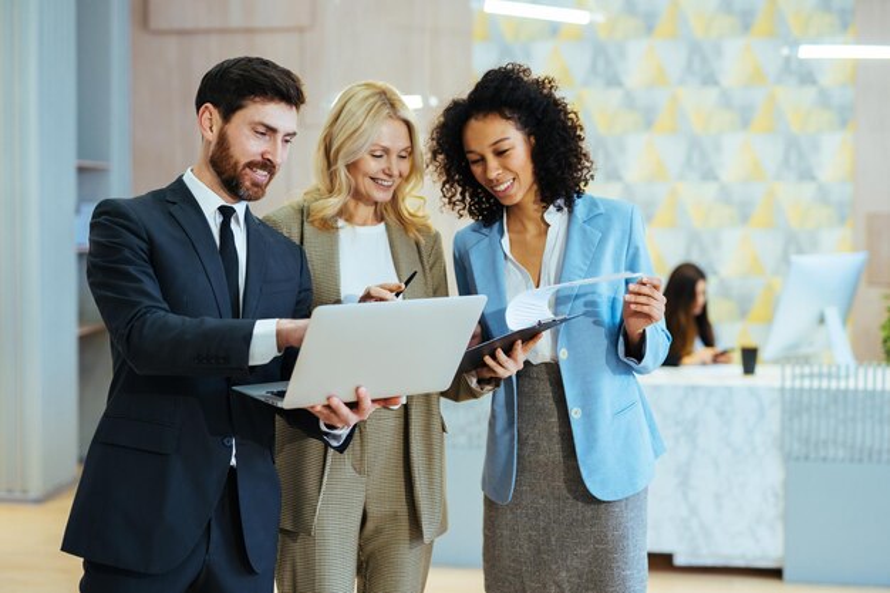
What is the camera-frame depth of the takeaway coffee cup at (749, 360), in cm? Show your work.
Edges: (749, 345), (749, 375)
True size across the view ≈ 11.9 cm
Size in the image = 375 - 345 = 30 px
Focal length ≈ 1080 px
Distance from the camera = focal length * true size / size in the image = 1080 * 11.9 / 30 = 428.4 cm
